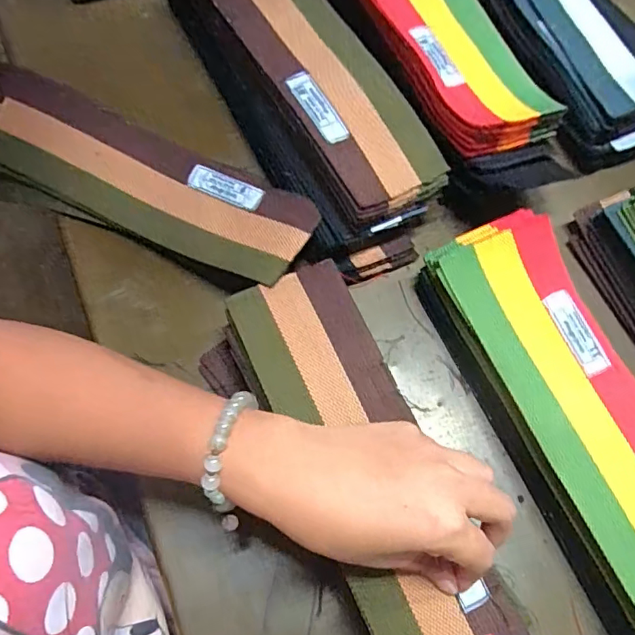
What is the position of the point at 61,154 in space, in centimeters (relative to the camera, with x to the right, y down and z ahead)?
(-20.2, -12.3, 45.0)

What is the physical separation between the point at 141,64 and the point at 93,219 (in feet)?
0.663

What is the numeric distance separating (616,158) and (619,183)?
1.17 inches

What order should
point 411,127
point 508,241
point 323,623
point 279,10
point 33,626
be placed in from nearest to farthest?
point 33,626, point 323,623, point 508,241, point 279,10, point 411,127

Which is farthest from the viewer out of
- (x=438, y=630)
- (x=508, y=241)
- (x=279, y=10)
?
(x=279, y=10)

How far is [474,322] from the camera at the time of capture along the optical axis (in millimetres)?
347

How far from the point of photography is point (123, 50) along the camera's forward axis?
55.0cm

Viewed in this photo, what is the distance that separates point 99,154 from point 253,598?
0.353m

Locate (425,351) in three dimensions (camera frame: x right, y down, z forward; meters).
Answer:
(0.082, 0.029, 0.379)

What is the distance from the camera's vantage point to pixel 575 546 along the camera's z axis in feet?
1.007

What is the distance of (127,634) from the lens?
0.307m

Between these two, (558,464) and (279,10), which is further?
(279,10)

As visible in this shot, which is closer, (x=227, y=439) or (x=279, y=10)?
(x=227, y=439)

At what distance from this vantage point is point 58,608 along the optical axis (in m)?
0.222

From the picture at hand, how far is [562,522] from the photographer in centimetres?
31.4

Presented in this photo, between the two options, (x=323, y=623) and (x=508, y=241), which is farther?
(x=508, y=241)

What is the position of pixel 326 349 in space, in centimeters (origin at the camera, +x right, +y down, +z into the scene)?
(0.7, 2.5, 33.4)

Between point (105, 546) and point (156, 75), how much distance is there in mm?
440

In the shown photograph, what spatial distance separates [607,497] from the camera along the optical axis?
0.295 metres

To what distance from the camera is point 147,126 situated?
56.0 cm

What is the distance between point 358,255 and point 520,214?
119mm

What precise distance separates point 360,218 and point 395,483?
8.06 inches

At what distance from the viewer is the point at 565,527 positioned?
31.3 centimetres
